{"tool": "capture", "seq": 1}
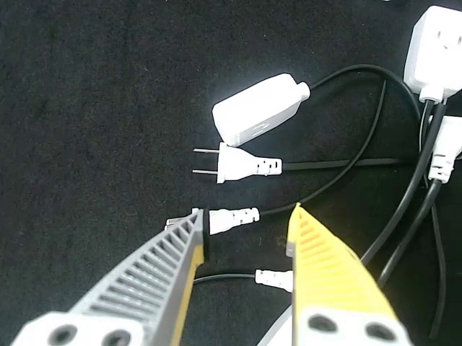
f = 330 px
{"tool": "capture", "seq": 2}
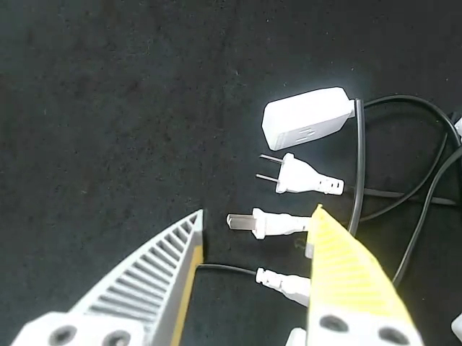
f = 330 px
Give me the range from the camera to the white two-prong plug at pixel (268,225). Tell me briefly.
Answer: Maybe 18.1 centimetres.
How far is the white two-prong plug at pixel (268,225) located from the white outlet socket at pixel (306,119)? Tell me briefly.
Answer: Close to 6.5 centimetres.
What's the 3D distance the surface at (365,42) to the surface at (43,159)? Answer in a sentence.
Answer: That's roughly 23.5 centimetres.
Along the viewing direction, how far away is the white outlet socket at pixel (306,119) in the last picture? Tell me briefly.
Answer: Estimated at 18.9 centimetres.
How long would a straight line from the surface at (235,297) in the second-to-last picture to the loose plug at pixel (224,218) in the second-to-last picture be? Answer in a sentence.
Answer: That's roughly 4.7 centimetres.
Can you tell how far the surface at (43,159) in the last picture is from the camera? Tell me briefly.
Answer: Looks like 21.2 centimetres.
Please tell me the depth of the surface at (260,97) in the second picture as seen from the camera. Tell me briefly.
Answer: Close to 22.4 centimetres.
